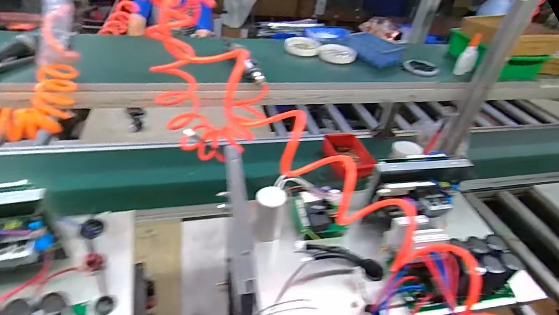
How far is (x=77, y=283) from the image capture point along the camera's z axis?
0.489 meters

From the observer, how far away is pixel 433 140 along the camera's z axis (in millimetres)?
1231

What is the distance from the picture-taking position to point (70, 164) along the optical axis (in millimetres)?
1224

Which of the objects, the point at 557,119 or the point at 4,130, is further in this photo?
the point at 557,119

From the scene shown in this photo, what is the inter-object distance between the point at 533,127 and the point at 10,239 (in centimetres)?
200.3

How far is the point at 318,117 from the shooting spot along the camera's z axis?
77.01 inches

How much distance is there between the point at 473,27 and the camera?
0.943 m

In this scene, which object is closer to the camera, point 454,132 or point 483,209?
point 454,132

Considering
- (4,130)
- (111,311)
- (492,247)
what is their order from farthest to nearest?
(4,130)
(492,247)
(111,311)

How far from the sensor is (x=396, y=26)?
2.224m

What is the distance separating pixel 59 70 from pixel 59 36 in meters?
0.072

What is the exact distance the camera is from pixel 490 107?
6.274ft

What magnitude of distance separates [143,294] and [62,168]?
0.828m

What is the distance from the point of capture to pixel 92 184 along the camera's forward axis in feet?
3.988

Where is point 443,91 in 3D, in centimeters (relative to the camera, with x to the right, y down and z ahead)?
(44.4, -18.0, 89.7)

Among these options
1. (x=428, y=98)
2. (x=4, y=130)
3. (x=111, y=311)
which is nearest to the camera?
(x=111, y=311)

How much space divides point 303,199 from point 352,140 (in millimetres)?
718

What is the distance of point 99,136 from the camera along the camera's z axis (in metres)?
1.246

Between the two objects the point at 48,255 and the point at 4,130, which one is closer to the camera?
the point at 48,255

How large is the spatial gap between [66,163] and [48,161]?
63mm

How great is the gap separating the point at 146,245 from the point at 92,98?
0.372 metres

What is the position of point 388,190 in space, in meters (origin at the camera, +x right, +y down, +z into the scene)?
(0.191, 0.058, 0.579)

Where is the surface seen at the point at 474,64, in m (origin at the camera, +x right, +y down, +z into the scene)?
(0.553, -0.262, 0.936)
